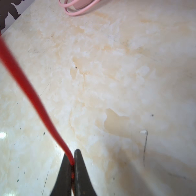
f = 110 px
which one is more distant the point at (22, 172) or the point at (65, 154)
point at (22, 172)

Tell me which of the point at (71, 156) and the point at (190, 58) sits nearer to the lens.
point at (71, 156)

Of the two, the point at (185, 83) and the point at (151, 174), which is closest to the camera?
point at (151, 174)

